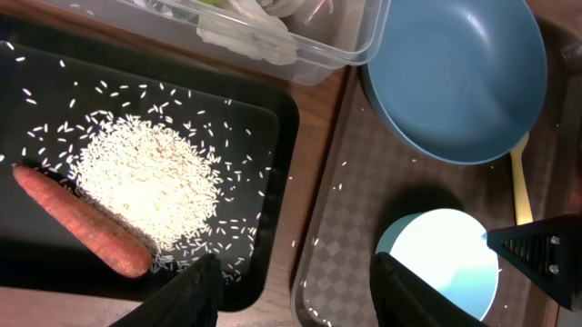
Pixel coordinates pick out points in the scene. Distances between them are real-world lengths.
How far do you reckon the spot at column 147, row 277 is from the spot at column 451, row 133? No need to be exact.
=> 13 in
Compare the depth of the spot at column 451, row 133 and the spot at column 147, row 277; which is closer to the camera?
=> the spot at column 147, row 277
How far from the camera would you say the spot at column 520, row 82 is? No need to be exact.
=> 12 in
